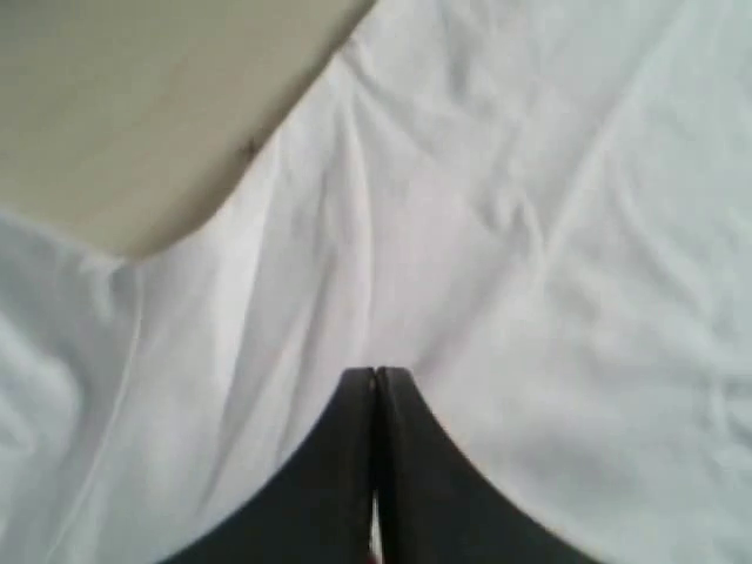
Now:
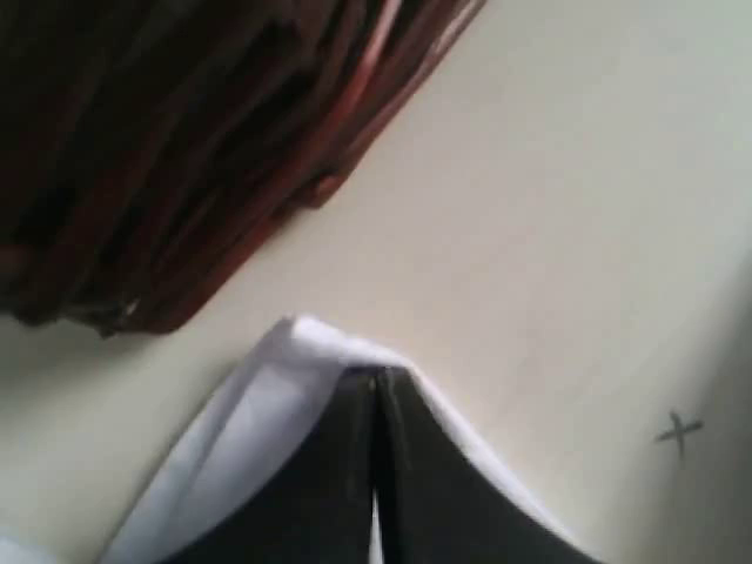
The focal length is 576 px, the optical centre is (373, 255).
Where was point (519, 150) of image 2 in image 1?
out of view
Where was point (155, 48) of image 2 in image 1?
out of view
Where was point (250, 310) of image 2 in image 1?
out of view
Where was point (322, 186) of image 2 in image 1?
out of view
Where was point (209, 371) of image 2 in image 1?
out of view
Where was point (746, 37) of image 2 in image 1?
out of view
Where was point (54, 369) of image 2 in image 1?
out of view
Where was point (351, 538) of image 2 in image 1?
on the gripper
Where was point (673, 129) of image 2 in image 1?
out of view
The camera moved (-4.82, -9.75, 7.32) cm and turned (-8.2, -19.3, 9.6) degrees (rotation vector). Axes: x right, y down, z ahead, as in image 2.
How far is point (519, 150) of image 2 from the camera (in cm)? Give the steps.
Match in image 1: out of view, so can't triangulate
Depth ~ 13.4 cm
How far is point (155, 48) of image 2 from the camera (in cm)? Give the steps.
Match in image 1: out of view, so can't triangulate
Depth ~ 6.3 cm
